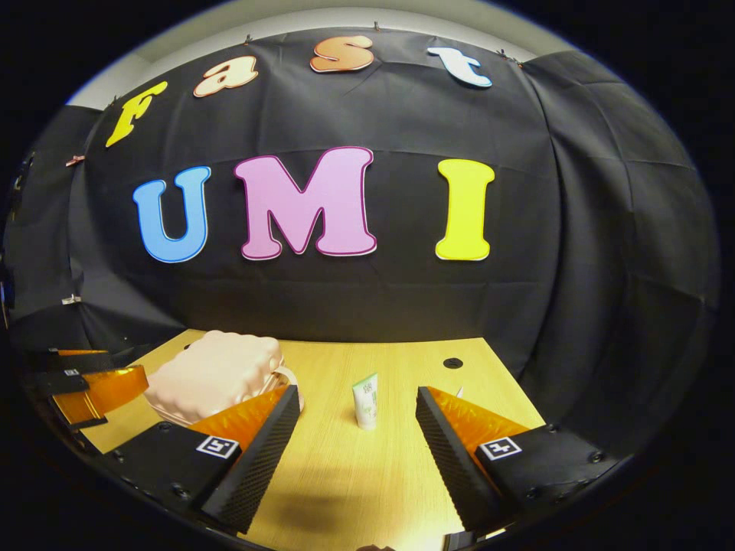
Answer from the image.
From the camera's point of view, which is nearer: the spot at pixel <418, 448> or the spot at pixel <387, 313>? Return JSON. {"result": "spot at pixel <418, 448>"}
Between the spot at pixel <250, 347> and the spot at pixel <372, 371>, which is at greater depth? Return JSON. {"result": "spot at pixel <372, 371>"}
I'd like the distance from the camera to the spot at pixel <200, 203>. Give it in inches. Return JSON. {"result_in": 21.4}
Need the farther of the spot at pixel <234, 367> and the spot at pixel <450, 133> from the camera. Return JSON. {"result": "spot at pixel <450, 133>"}
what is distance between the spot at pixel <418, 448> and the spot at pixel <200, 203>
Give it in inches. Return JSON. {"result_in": 32.7}
